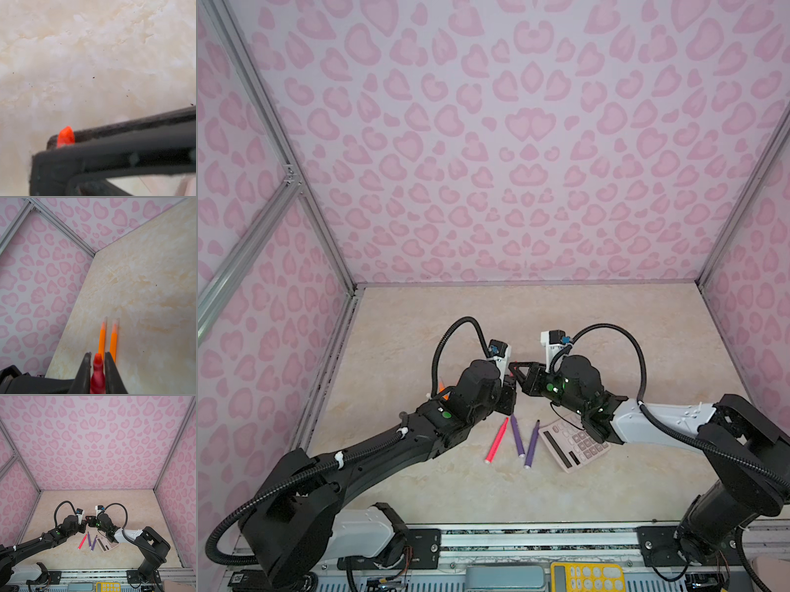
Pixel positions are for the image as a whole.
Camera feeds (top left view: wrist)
The surface at (14, 133) and the surface at (125, 35) sit about 0.208 m from each other.
The estimated depth of the surface at (107, 48) from the camera is 0.347 m.
The surface at (69, 54) and the surface at (18, 130) sit about 0.118 m from each other.
The distance between the lens and the surface at (118, 61) is 0.340 m.
Looking through the camera, the surface at (69, 54) is about 0.323 m away.
